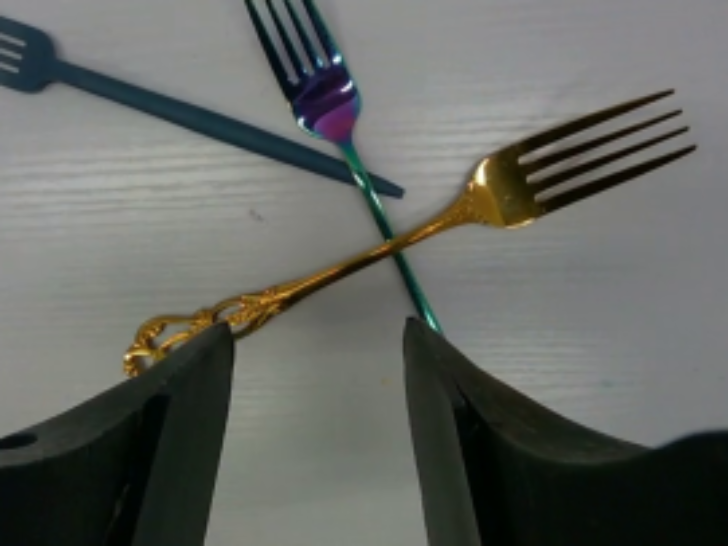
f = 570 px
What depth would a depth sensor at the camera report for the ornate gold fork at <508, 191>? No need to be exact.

20 cm

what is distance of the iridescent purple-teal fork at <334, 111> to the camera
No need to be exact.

20 cm

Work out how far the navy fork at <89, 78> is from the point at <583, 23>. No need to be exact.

17 cm

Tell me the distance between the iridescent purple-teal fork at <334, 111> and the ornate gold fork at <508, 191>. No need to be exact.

7 cm

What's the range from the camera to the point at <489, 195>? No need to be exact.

20 cm

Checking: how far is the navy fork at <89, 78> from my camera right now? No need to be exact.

19 cm

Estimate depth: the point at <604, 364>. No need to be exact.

21 cm

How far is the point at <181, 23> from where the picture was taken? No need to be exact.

20 cm

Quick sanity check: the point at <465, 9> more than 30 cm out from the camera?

No

